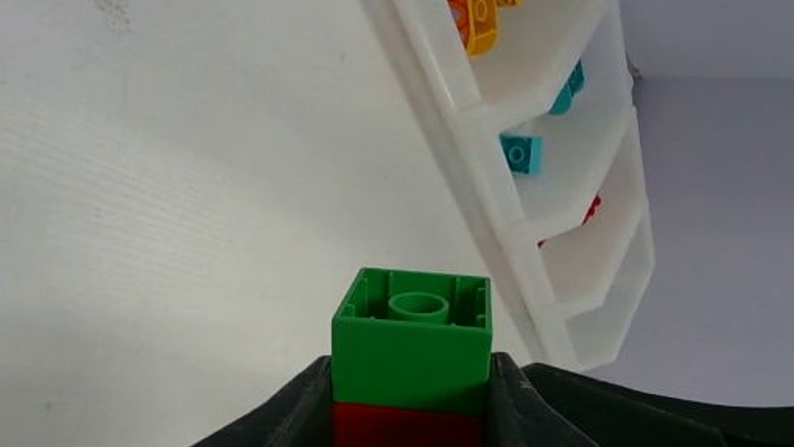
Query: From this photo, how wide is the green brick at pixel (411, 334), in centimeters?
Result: 3.2 cm.
